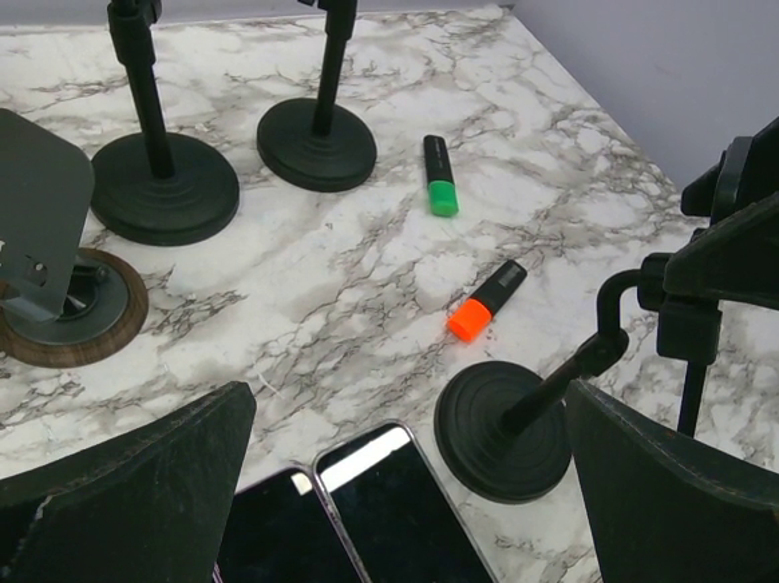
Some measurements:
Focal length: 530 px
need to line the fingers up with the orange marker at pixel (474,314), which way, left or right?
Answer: right
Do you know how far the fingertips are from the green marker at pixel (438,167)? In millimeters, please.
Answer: 415 millimeters
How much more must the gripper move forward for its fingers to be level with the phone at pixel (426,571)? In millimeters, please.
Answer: 13 millimeters
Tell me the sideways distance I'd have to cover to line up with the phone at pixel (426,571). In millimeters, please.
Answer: 3 millimeters to the right
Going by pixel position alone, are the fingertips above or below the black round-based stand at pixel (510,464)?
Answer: above
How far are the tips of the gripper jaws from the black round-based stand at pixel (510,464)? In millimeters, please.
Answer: 258 millimeters
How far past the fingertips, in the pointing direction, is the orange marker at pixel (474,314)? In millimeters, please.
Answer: 210 millimeters
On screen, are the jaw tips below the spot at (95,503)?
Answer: no
